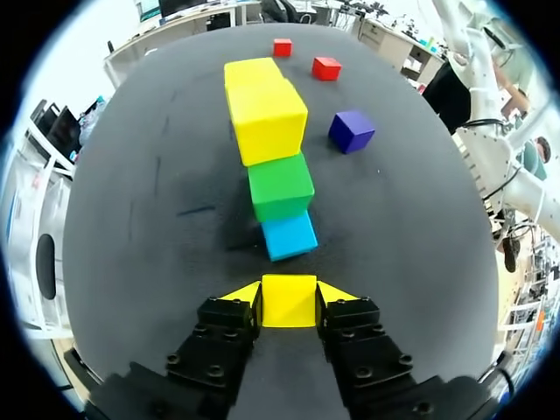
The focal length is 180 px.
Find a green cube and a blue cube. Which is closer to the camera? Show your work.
Green cube: at (281, 183), depth ≈ 8.9 cm
Blue cube: at (289, 236), depth ≈ 11.1 cm
Depths: 8.9 < 11.1
Closer: green cube
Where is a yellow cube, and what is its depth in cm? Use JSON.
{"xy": [289, 295], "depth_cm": 9.8}
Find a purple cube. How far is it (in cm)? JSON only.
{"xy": [353, 130], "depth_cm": 14.6}
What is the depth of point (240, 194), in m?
0.150
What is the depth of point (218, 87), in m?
0.200
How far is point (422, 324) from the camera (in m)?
0.120
